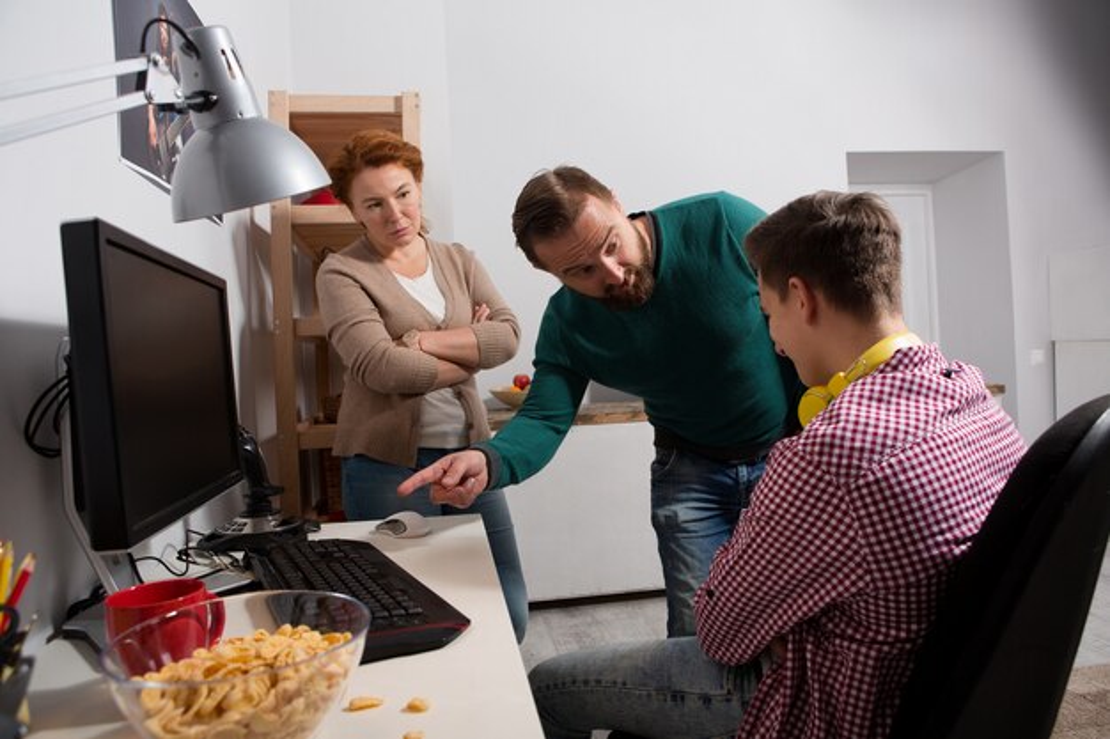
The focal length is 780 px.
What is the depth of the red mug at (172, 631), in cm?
66.2
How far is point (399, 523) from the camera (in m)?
1.289
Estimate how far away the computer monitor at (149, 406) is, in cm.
80.8
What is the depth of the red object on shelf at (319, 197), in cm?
242.2
